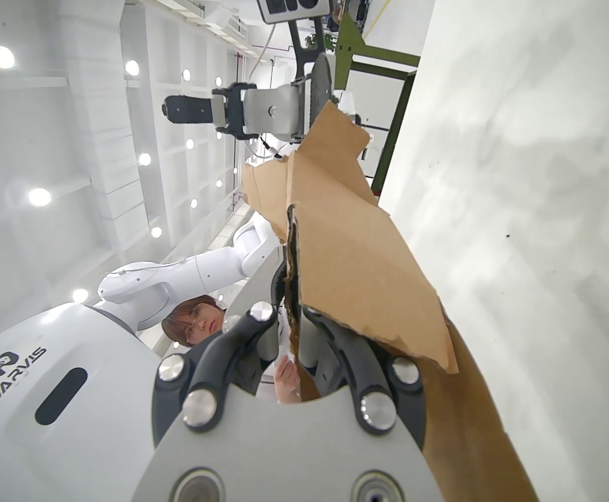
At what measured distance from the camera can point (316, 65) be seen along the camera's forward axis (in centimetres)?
14.9

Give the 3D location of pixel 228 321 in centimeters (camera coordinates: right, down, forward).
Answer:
(-2.6, 2.4, 8.1)

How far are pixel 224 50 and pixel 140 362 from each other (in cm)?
685.5

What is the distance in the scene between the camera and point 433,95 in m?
0.36

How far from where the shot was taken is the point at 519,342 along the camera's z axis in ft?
0.60

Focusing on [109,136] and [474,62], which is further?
[109,136]

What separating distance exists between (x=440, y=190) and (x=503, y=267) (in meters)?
0.15

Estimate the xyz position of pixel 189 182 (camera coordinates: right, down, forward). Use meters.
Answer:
(-2.608, -1.578, 5.275)

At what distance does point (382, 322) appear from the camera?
8.0 centimetres

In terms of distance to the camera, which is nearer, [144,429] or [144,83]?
[144,429]

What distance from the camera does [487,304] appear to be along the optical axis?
0.735 ft

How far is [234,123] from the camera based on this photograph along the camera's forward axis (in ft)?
0.70

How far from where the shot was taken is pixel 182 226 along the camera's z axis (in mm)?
5407

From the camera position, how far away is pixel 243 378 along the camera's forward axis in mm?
74

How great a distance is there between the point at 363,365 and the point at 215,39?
6.75 metres

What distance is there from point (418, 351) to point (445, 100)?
39.6 centimetres
